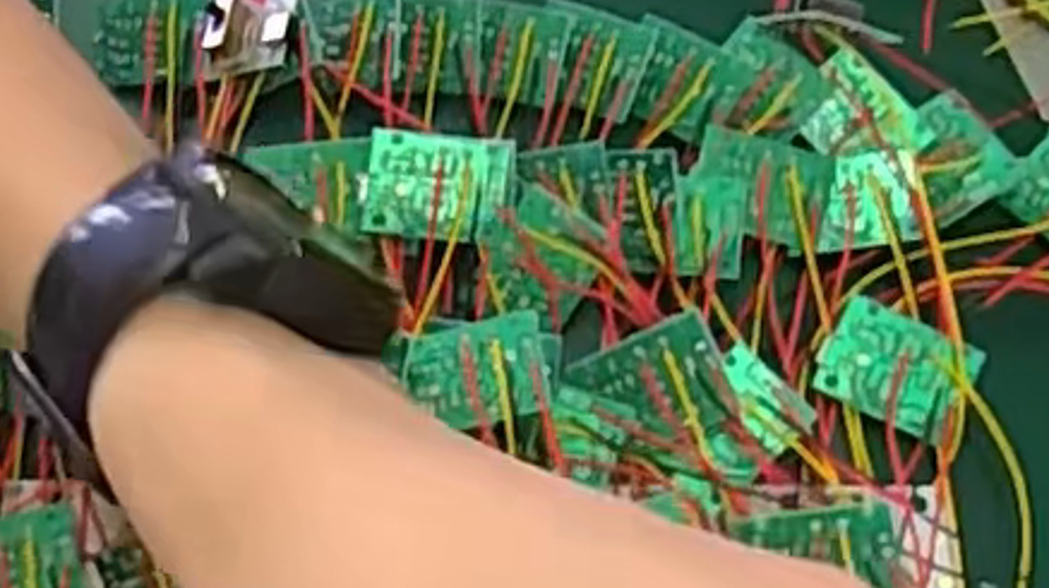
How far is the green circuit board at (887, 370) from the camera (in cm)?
35.4
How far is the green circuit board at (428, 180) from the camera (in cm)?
35.9
